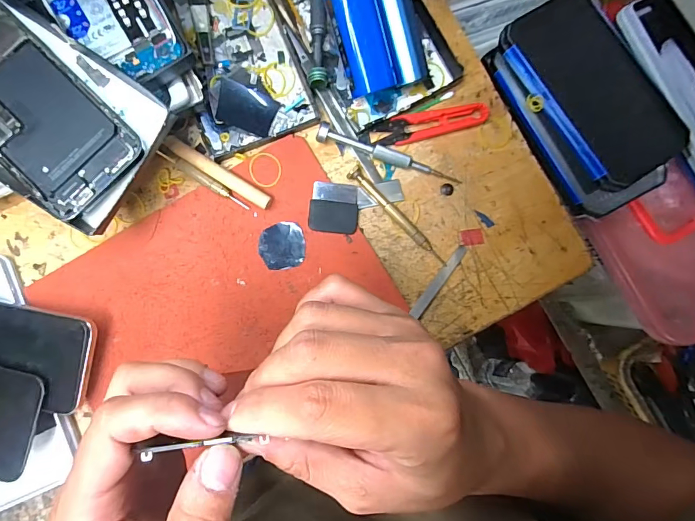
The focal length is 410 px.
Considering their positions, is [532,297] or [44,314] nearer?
[44,314]

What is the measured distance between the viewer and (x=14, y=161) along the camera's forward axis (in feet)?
0.85

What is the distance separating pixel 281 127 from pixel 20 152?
0.19 meters

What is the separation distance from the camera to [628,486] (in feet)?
0.90

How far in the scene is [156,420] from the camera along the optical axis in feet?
0.51

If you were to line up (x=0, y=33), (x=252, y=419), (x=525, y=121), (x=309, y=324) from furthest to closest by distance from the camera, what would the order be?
(x=525, y=121)
(x=0, y=33)
(x=309, y=324)
(x=252, y=419)

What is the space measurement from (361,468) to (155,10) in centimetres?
32.5

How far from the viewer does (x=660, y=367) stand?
0.53 metres

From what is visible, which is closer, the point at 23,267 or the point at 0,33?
the point at 0,33

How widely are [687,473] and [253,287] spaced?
12.66 inches

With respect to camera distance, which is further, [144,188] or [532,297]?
[532,297]

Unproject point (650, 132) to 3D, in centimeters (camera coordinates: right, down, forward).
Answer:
(25.9, -11.1, 38.5)

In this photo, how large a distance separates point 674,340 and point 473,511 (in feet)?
0.86

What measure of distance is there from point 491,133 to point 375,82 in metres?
0.12

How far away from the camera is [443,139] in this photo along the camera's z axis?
1.201 feet

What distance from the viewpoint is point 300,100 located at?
35.0 centimetres

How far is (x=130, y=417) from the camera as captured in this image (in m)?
0.15

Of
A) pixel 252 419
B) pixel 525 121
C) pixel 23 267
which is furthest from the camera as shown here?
pixel 525 121

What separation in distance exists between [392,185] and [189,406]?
0.820 feet

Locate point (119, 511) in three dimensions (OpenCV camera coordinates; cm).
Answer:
(-9.3, 10.2, 16.1)

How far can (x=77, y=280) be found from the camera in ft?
1.03

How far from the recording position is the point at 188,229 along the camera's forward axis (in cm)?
32.8

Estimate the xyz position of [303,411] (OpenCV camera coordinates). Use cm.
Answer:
(-1.7, 5.7, 15.5)
